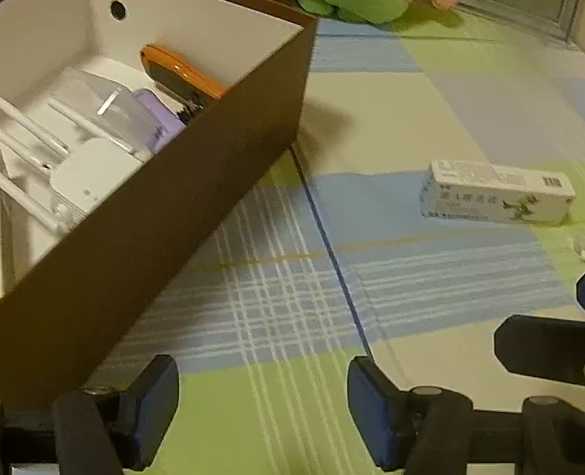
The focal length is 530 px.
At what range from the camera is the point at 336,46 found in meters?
0.55

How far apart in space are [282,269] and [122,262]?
12.4 cm

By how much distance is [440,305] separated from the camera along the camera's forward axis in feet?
1.16

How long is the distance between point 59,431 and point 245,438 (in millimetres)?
217

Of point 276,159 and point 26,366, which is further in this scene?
point 276,159

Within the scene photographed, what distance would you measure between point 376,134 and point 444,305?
175 mm

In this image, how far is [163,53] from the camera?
0.43 metres

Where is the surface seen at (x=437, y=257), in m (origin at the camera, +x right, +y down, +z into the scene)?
(0.106, 0.015, 0.381)

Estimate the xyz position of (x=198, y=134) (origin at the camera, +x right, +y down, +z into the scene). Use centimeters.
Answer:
(-5.0, -5.5, 27.9)

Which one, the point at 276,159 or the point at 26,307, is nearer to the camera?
the point at 26,307

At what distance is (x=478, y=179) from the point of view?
0.38 metres

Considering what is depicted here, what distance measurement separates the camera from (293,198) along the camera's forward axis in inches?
15.93

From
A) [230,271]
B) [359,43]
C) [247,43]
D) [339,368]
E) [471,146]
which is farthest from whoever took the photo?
[359,43]

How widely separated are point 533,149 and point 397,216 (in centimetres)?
18.5

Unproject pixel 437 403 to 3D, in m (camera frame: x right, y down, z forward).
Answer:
(0.029, 0.033, 0.099)

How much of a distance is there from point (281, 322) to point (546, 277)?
8.20 inches

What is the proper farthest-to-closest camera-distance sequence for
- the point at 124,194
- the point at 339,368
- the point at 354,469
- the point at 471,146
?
1. the point at 471,146
2. the point at 339,368
3. the point at 354,469
4. the point at 124,194

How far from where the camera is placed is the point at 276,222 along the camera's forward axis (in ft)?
1.27

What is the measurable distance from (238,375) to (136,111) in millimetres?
202

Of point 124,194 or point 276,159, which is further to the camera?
point 276,159

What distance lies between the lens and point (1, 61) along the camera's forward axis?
15.44 inches

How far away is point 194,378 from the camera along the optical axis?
0.30m

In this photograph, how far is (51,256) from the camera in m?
0.21
